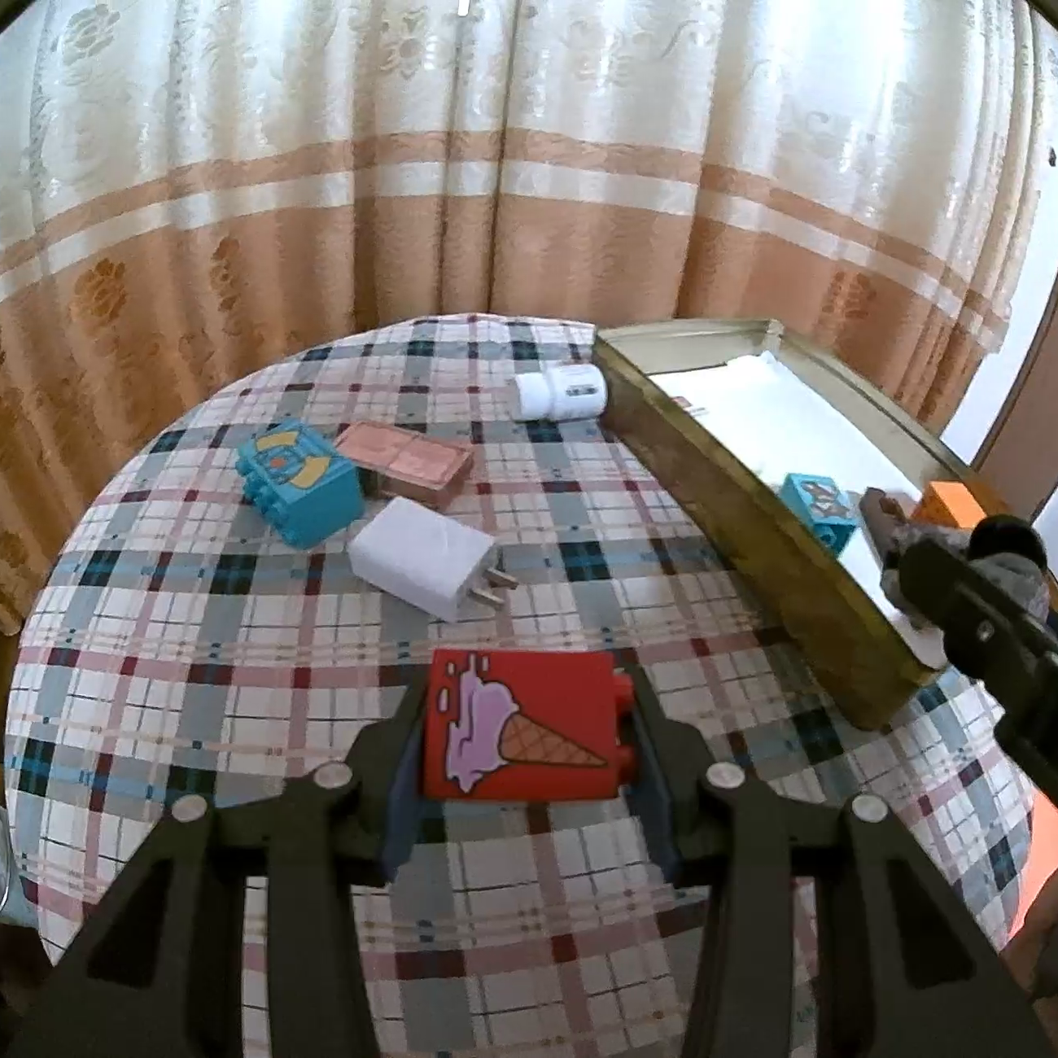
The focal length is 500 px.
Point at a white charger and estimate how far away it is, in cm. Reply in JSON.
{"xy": [413, 553], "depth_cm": 19.8}
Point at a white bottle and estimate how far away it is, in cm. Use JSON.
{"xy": [563, 391], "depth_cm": 28.9}
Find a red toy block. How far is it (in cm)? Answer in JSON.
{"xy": [518, 725], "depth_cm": 9.3}
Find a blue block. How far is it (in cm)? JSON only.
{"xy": [300, 483], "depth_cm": 20.6}
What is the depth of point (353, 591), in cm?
20.7
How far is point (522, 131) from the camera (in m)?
0.31
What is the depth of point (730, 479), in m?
0.22
